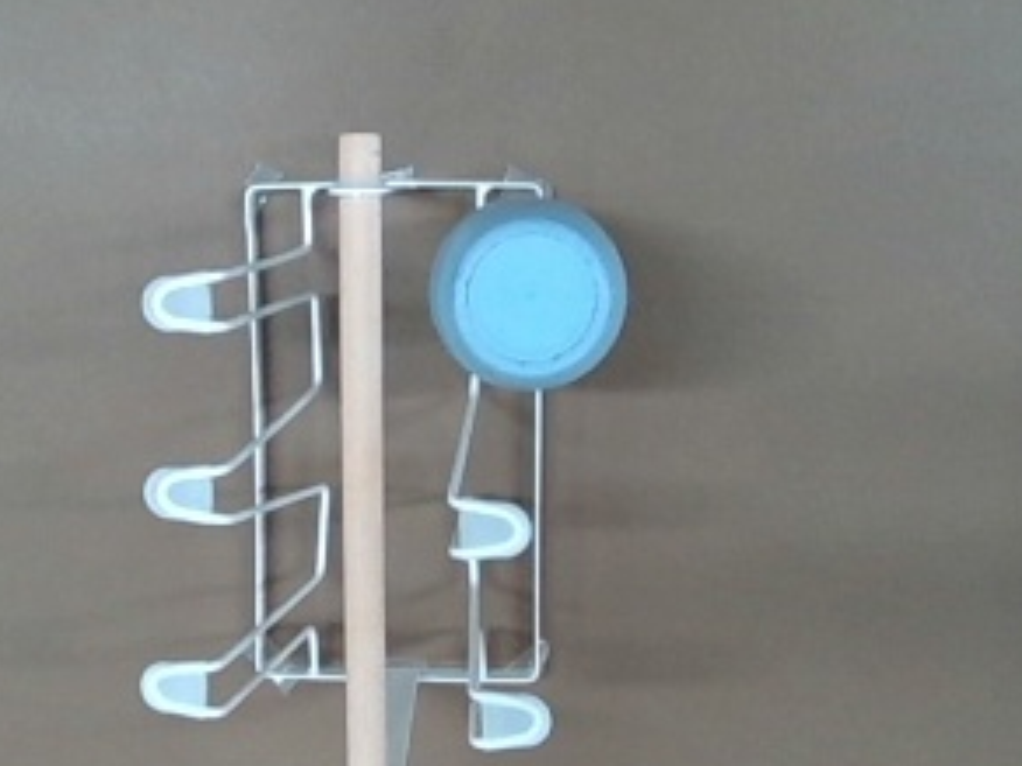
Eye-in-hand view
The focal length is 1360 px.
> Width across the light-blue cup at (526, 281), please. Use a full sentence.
The light-blue cup at (526, 281) is approximately 65 millimeters in width.
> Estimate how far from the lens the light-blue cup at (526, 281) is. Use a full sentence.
Seen from the camera, the light-blue cup at (526, 281) lies at a depth of 450 millimeters.
